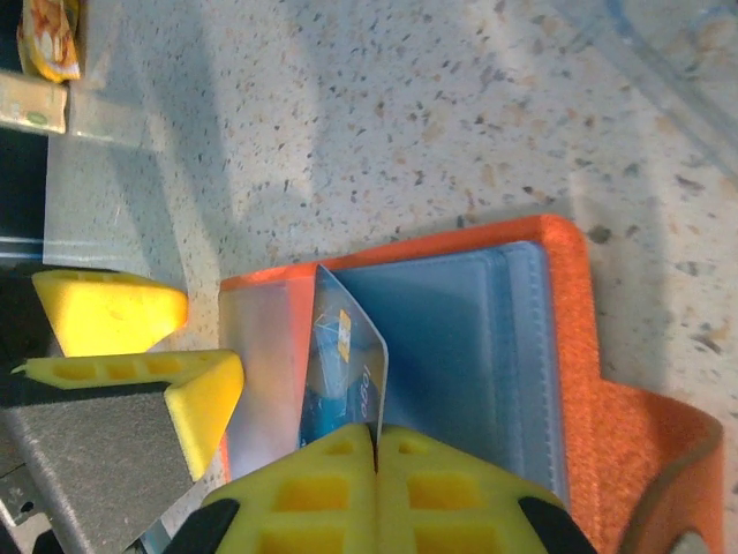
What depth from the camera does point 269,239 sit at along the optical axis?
0.163m

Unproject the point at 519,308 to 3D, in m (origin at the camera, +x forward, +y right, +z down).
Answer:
(0.088, 0.029, 0.005)

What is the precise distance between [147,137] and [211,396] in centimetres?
18.1

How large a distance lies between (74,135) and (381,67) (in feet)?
1.234

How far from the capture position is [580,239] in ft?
0.277

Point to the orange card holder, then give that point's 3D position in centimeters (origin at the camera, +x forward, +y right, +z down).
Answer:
(578, 346), at (8.2, 3.8, 1.2)

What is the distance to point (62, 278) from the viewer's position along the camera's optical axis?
18.8 centimetres

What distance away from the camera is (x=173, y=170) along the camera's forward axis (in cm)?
22.7

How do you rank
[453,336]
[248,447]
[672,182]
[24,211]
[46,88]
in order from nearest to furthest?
1. [672,182]
2. [453,336]
3. [248,447]
4. [46,88]
5. [24,211]

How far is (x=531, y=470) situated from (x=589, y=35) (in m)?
0.083

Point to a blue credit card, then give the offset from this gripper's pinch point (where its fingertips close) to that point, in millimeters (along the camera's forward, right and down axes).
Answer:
(344, 353), offset (22, -8, -16)

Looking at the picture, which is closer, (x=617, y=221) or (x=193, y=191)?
(x=617, y=221)

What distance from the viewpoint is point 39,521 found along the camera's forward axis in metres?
0.121

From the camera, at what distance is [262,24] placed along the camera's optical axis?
16.6cm

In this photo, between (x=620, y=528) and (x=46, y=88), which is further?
(x=46, y=88)

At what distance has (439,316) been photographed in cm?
10.0

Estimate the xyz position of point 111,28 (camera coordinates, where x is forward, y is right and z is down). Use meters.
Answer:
(0.308, -0.179, -0.174)

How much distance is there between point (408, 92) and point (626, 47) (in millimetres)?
51

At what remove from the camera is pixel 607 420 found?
0.080 metres
